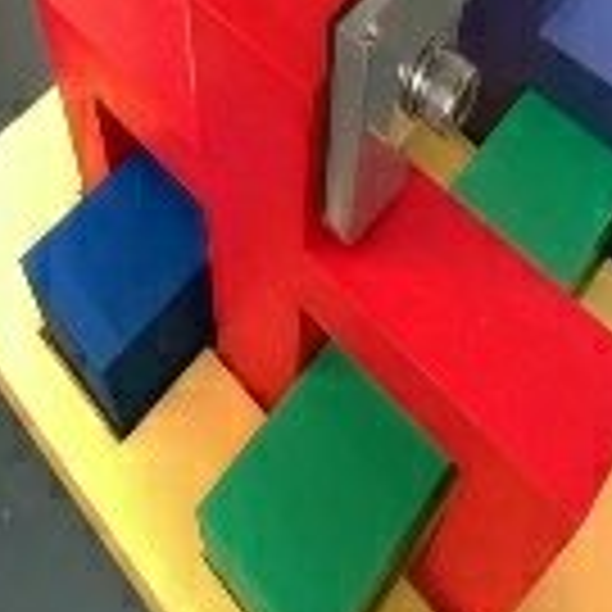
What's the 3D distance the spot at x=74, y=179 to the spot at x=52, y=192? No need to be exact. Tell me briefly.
approx 8 mm
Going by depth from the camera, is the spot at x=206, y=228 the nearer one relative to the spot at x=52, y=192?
Yes
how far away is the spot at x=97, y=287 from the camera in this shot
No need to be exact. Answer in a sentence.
I'd estimate 183 mm.
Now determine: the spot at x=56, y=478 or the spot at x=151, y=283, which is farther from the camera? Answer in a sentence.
It's the spot at x=56, y=478.
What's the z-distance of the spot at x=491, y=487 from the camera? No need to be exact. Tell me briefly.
Somewhere near 143 mm.
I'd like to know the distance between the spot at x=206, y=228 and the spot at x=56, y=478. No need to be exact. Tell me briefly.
Around 103 mm, point to point.
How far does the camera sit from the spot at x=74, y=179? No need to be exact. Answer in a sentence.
The camera is 231 mm from the spot at x=74, y=179.
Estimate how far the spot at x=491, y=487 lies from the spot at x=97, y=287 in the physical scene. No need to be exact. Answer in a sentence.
I get 105 mm.
